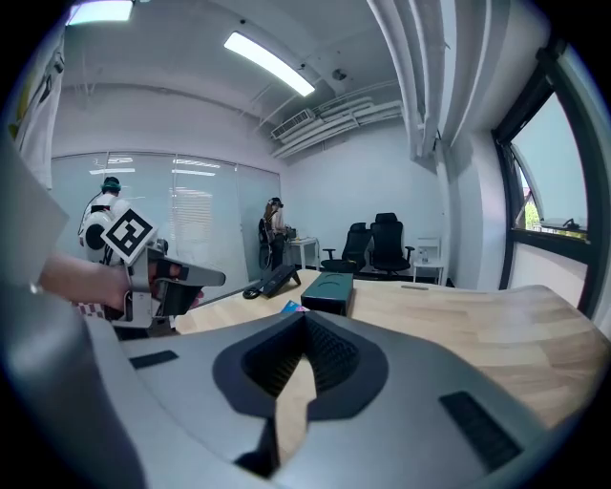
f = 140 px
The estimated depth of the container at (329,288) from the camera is 49.7 cm.
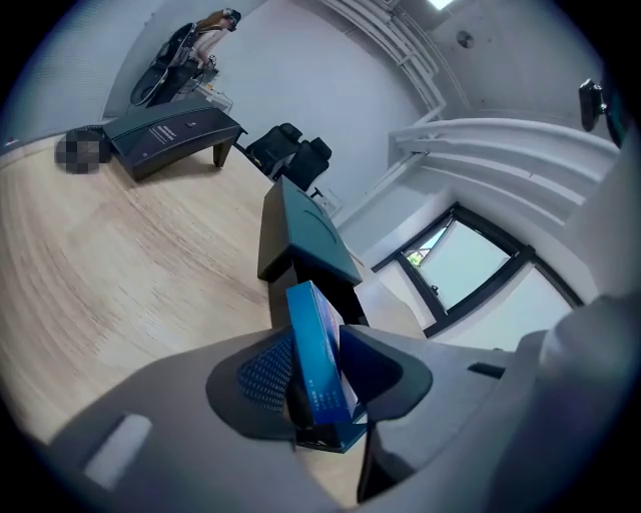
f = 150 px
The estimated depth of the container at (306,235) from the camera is 19.4 cm.
